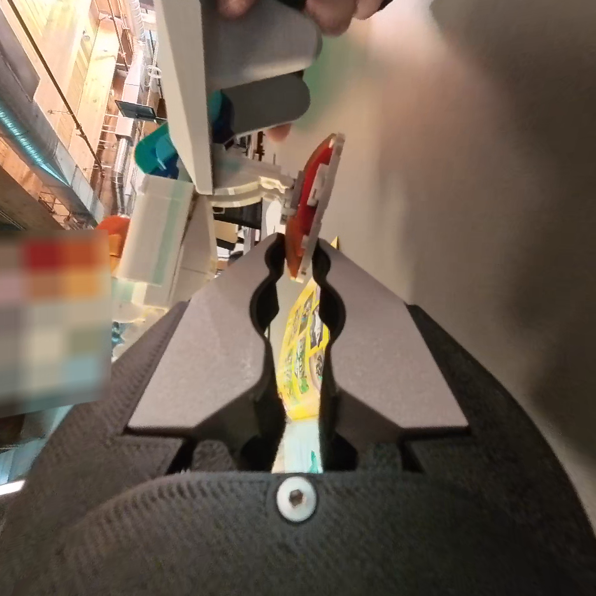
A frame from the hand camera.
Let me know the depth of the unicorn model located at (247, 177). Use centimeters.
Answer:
12.9 cm
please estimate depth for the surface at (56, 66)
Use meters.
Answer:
4.003 m
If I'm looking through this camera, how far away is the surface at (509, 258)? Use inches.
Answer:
3.9 in
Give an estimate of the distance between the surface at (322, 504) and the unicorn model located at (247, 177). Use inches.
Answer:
4.4 in
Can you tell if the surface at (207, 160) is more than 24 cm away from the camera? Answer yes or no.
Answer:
No
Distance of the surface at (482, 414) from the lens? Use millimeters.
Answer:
69 mm
